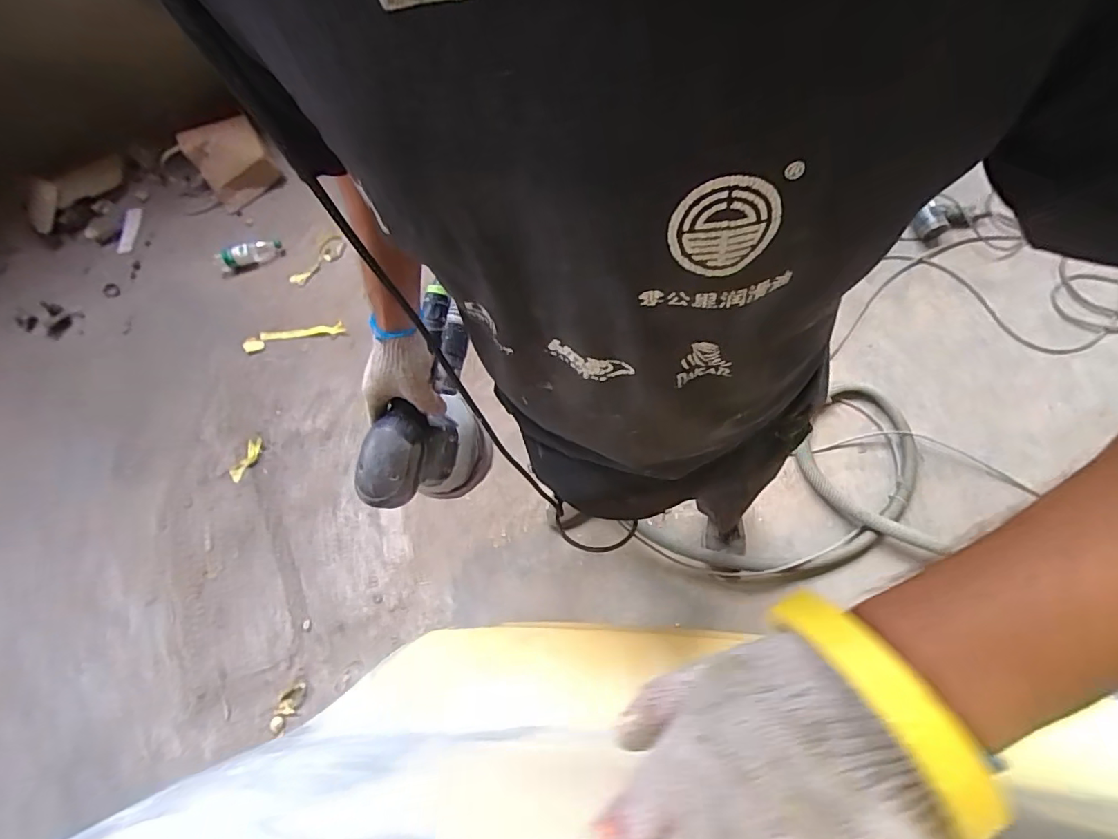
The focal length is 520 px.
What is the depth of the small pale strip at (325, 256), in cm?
139.6
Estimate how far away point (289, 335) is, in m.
1.34
